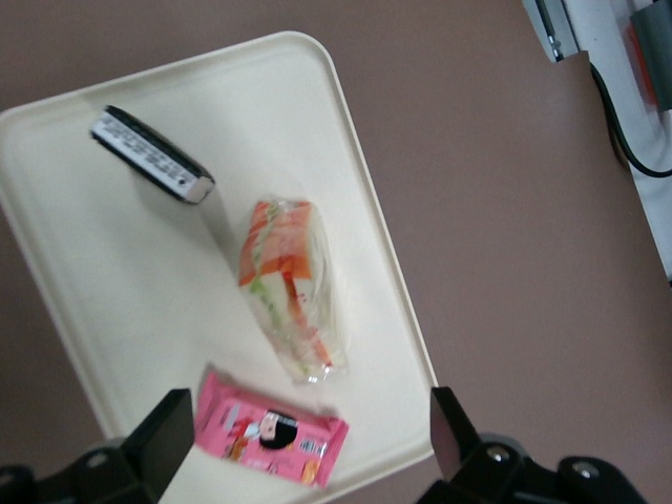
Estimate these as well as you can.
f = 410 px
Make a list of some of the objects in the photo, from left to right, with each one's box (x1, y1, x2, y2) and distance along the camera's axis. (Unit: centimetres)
- white tray: [0, 33, 436, 504], 31.9 cm
- pink snack package: [194, 372, 349, 487], 30.7 cm
- wrapped sandwich: [238, 200, 345, 382], 23.1 cm

